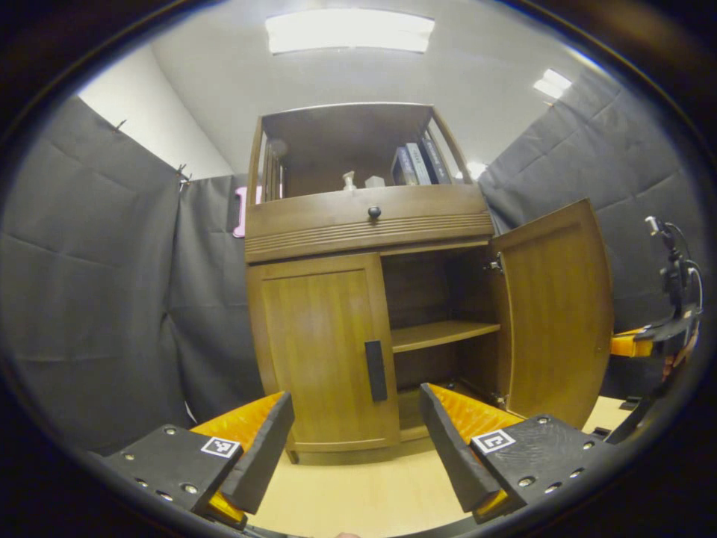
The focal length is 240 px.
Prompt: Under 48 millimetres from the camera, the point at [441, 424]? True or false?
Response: false

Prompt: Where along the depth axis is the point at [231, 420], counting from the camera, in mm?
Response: Its depth is about 81 millimetres.

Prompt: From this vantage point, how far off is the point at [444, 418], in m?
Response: The depth is 0.085 metres.

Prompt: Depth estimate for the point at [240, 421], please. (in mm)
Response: The camera is 82 millimetres from the point at [240, 421].

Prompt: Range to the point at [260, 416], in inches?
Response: It's about 3.6 inches away.

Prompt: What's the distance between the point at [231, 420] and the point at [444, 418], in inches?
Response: 4.0 inches or so.

